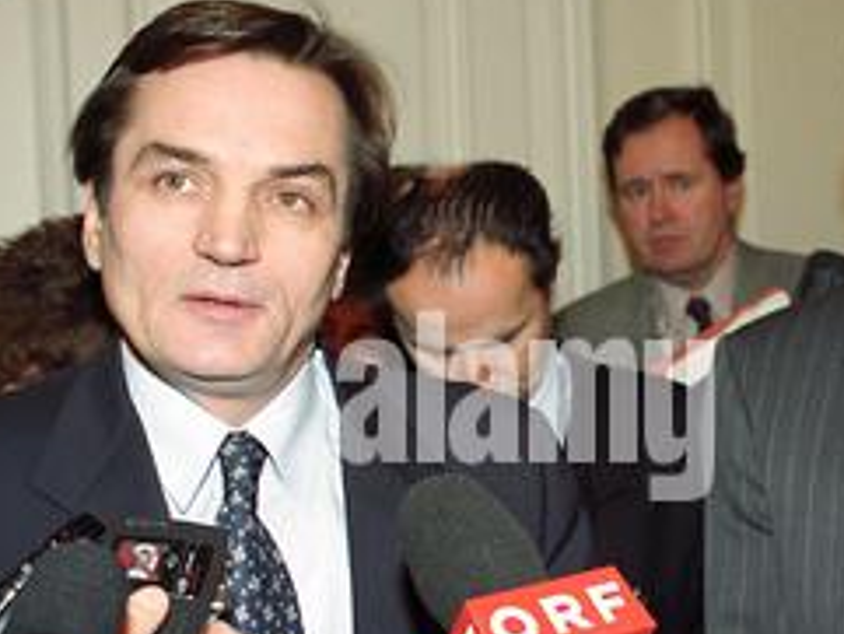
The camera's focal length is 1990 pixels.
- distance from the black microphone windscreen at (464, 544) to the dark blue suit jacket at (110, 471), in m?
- Approximately 0.27 m
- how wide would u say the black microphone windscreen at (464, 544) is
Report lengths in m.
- Approximately 0.07 m
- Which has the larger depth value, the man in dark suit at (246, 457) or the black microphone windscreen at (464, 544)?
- The man in dark suit
